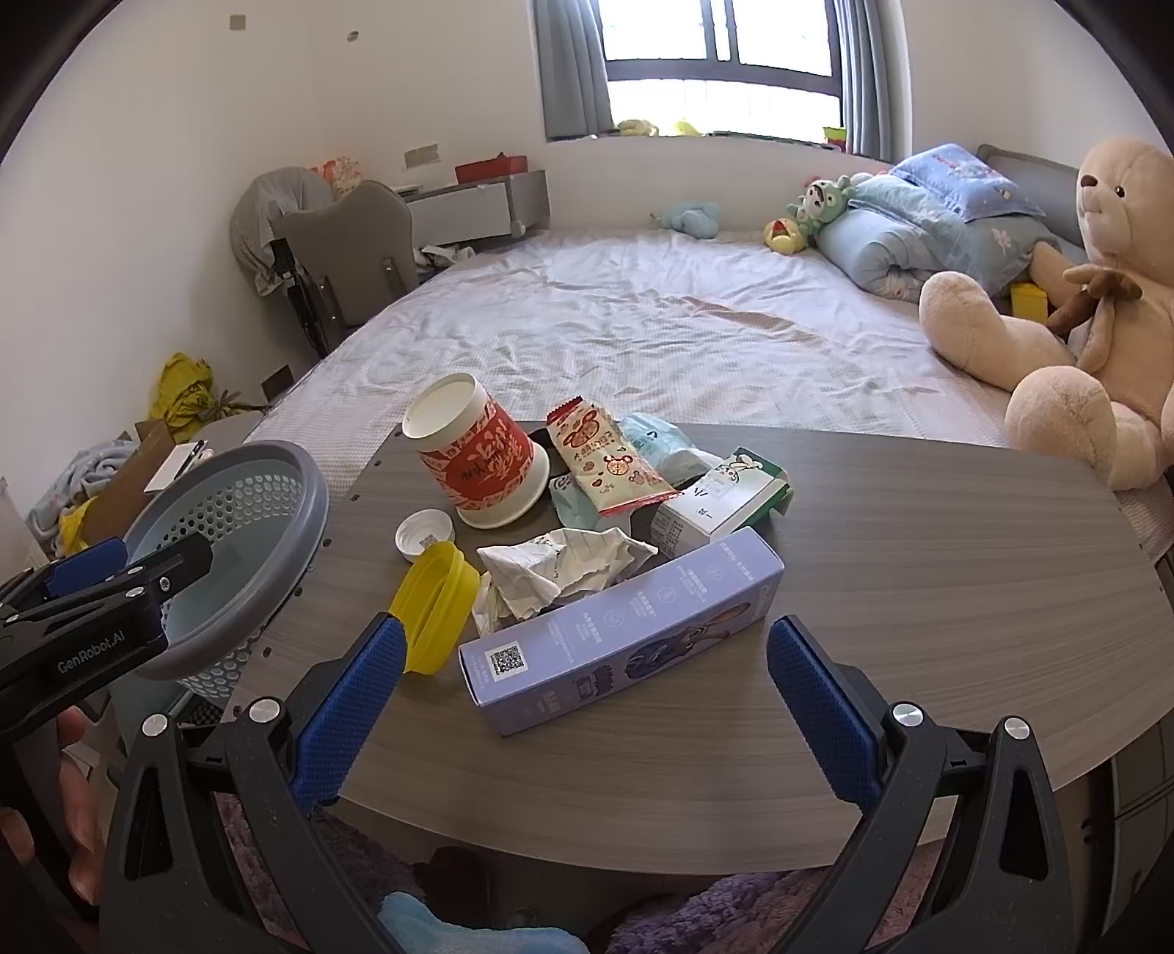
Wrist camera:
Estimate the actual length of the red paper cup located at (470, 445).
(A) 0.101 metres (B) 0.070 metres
(A)
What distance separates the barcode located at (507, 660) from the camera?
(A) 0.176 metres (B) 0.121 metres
(A)
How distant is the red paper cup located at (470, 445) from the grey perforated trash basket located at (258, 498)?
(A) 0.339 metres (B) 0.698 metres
(A)
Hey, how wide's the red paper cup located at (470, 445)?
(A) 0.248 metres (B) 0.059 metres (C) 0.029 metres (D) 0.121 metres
(B)
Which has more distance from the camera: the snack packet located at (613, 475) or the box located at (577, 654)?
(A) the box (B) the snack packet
(B)
